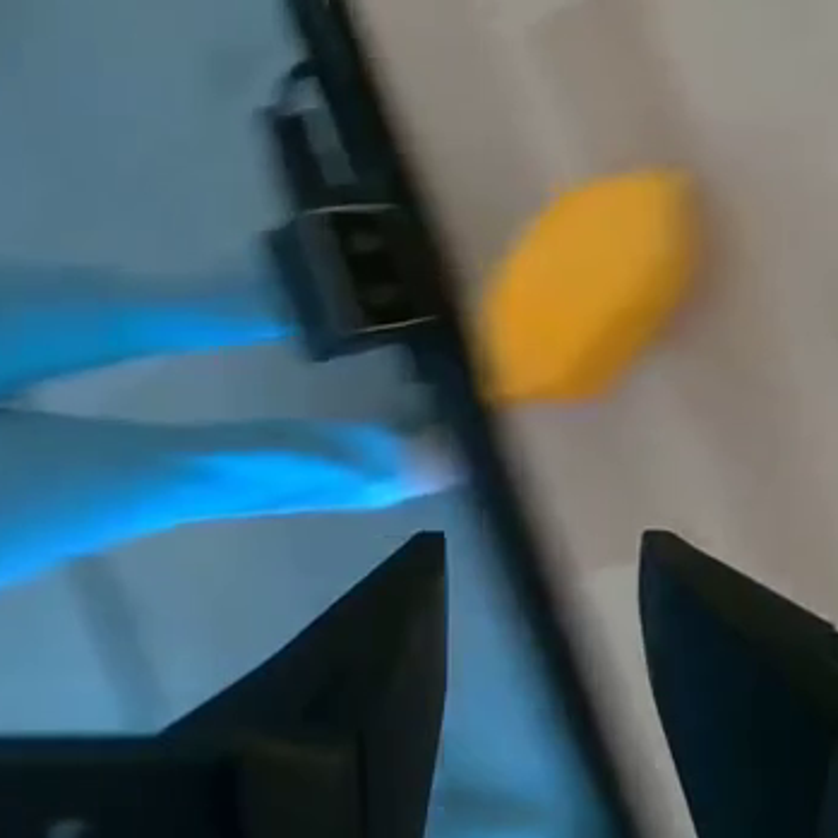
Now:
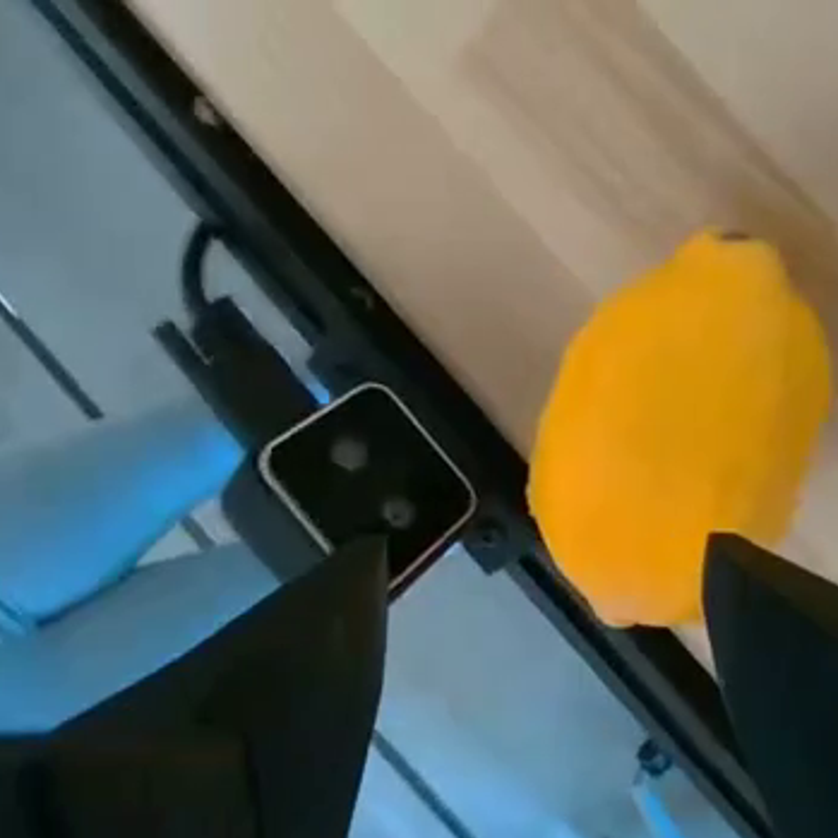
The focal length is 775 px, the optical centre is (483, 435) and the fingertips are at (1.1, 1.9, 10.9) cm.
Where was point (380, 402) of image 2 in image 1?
[394, 221]
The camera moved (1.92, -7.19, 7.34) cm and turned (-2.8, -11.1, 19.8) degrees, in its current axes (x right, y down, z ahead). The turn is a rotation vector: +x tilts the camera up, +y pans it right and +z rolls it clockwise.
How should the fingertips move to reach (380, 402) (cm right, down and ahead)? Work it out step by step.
In image 1: (394, 221)
Lens distortion: small
With the camera's turn undone = (394, 221) rotated by (2.8, 11.1, -19.8) degrees = (468, 201)
Disparity in y = 201 - 402 = -201 px
Pixels from centre = 201 - 435 = -234 px
Depth = (focal length * move down - pixels from centre * move ahead) / disparity = (775 * (-7.19) - (-234) * 7.34) / (-201) = (-5572.25 - (-1717.56)) / (-201) = -3854.69 / (-201) = 19.2 cm
Right of the camera = (x - centre x) * depth / focal length = (380 - 483) * 19.2 / 775 = -2.6 cm
Down from the camera = (y - centre y) * depth / focal length = (402 - 435) * 19.2 / 775 = -0.8 cm
Offset = (right, down, depth) - fingertips = (-2.6, -0.8, 19.2) - (1.1, 1.9, 10.9) = (-3.7, -2.7, 8.3) cm
Between the fingers? no
